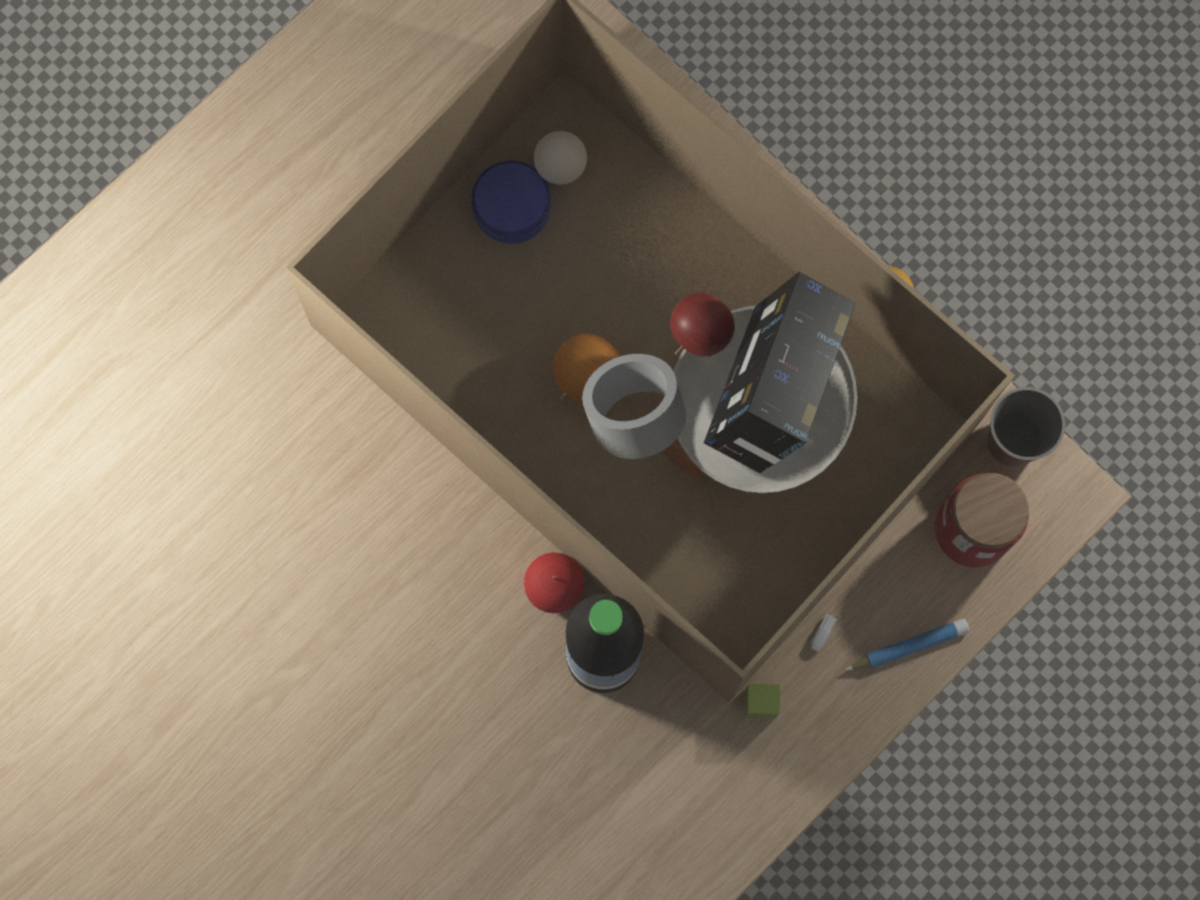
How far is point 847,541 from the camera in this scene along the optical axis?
249.8cm

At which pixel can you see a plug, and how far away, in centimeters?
[822,633], 246.7 centimeters

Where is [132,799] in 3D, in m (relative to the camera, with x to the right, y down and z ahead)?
(-0.480, 0.359, 2.439)

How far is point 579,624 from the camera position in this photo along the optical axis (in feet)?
7.42

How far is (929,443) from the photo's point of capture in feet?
8.27

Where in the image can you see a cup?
(1025, 426)

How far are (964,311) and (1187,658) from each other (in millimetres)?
553

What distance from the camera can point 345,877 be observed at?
2424 mm

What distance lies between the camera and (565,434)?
252.0 cm

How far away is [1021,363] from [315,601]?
1182 mm

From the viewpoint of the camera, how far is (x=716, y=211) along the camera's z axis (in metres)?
2.57

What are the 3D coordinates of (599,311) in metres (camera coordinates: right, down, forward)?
(-0.001, -0.149, 2.549)

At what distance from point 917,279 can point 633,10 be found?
1.810 ft

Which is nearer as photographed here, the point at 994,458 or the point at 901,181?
the point at 994,458

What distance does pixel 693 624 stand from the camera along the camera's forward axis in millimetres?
2479

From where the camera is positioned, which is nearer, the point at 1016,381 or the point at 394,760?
the point at 394,760

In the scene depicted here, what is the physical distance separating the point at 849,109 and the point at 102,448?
1.27m

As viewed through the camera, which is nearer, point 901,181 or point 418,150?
point 418,150

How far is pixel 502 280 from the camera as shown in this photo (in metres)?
2.56
